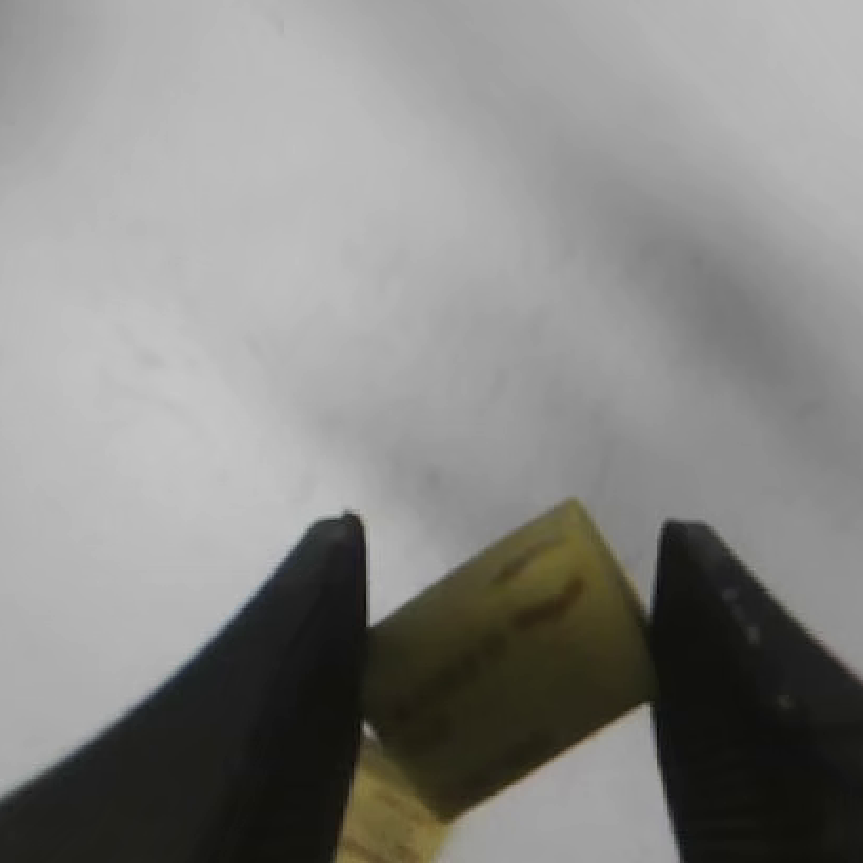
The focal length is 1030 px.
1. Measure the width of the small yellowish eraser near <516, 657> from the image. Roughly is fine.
I'd put it at 2 cm.
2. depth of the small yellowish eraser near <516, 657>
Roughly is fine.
Roughly 11 cm.
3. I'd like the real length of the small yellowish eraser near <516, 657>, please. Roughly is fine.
It's 3 cm long.
